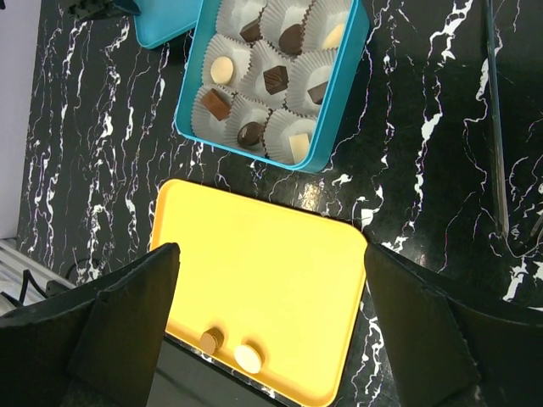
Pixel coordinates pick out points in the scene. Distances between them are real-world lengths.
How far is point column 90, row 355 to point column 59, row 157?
646mm
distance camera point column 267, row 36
375mm
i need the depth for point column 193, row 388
474mm
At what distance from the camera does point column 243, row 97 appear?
395mm
